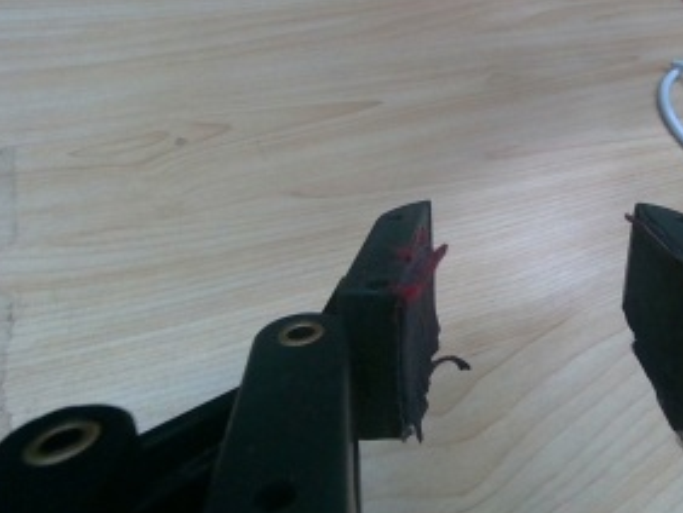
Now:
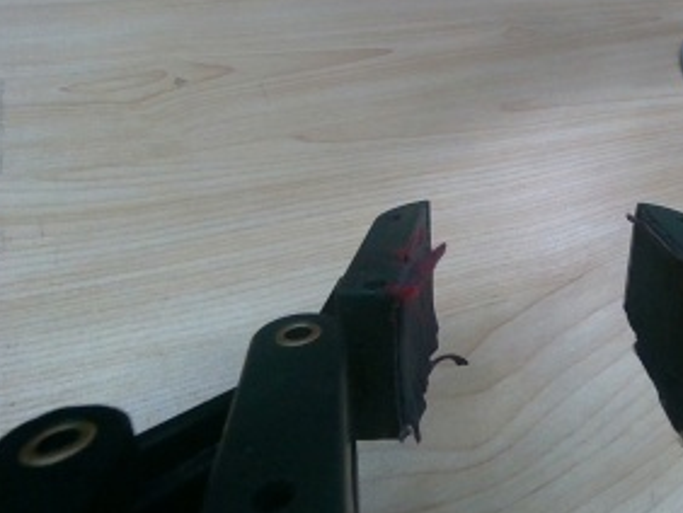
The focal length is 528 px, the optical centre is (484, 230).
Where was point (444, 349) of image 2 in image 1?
[434, 399]
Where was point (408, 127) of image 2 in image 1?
[397, 179]
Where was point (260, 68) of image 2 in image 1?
[256, 125]
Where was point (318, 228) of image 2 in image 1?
[314, 284]
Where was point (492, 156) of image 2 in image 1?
[478, 205]
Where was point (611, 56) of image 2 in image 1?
[591, 99]
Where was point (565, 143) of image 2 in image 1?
[547, 190]
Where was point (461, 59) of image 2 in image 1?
[447, 108]
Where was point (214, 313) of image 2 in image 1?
[219, 371]
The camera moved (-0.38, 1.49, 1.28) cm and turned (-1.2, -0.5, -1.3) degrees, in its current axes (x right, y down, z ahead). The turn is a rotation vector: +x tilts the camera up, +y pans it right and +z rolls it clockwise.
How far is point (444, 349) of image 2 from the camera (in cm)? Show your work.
Match in image 1: (434, 399)
Lens distortion: small
Corrected for the turn = (434, 399) rotated by (1.2, 0.5, 1.3) degrees = (435, 386)
Disparity in y = 386 - 349 = 37 px
Pixels from centre = 386 - 230 = 156 px
Depth = (focal length * move down - pixels from centre * move ahead) / disparity = (528 * 1.49 - 156 * 1.28) / 37 = (786.72 - 199.68) / 37 = 587.04 / 37 = 15.9 cm
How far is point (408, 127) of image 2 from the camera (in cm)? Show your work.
Match in image 1: (397, 179)
Lens distortion: small
Corrected for the turn = (397, 179) rotated by (1.2, 0.5, 1.3) degrees = (403, 166)
Disparity in y = 166 - 127 = 39 px
Pixels from centre = 166 - 230 = -64 px
Depth = (focal length * move down - pixels from centre * move ahead) / disparity = (528 * 1.49 - (-64) * 1.28) / 39 = (786.72 - (-81.92)) / 39 = 868.64 / 39 = 22.3 cm
